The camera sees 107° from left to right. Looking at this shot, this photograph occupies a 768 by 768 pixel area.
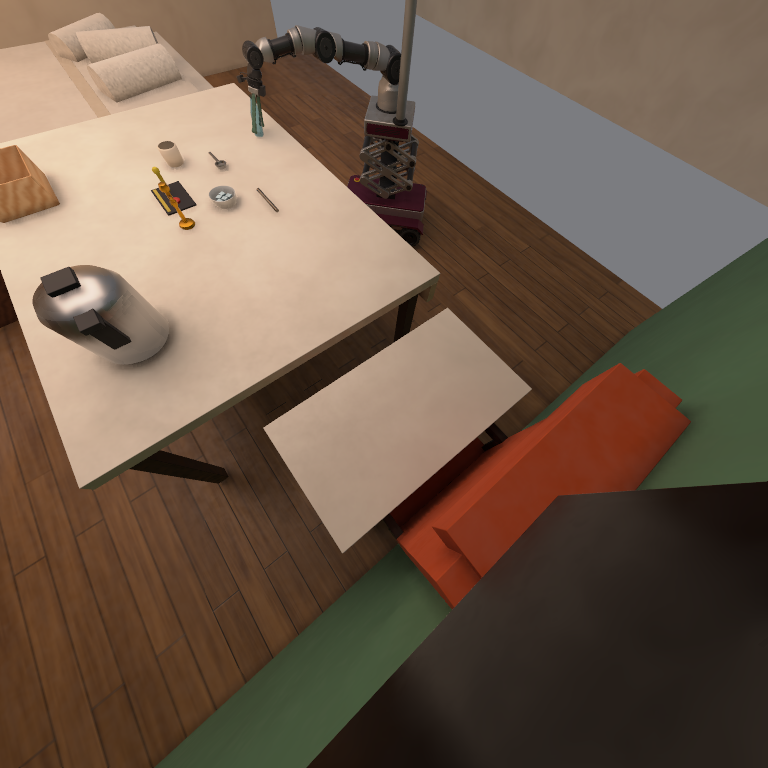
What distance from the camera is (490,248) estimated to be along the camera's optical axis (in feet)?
7.727

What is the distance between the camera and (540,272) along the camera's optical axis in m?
2.274

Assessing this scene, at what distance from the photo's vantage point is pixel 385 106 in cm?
165.1

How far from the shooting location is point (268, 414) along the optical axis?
1.688 meters

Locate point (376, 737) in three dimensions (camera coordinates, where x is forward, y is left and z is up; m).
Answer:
(0.208, 0.006, -0.261)

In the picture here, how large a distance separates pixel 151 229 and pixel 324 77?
373.4 cm

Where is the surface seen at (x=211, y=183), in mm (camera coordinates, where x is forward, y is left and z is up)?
(1353, 827, 961)

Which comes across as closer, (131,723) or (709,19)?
(131,723)

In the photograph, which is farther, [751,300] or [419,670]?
[751,300]

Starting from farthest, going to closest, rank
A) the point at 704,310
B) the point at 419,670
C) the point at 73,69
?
the point at 73,69
the point at 704,310
the point at 419,670

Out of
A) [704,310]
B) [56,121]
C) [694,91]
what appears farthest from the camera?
[694,91]

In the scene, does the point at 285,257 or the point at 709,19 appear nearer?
the point at 285,257

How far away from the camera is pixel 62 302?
2.439ft

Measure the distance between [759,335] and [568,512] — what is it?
26.33 inches

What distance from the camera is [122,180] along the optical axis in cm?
132.9

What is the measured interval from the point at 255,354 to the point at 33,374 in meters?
1.823

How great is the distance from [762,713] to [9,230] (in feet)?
6.972

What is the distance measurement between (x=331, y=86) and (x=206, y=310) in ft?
12.882

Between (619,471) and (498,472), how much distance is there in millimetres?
177

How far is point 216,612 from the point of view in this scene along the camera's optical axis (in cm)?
130.0

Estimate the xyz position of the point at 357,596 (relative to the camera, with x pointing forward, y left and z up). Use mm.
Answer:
(1106, 104, -833)

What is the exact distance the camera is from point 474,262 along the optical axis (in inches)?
89.79

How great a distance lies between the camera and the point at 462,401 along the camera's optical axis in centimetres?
96.4
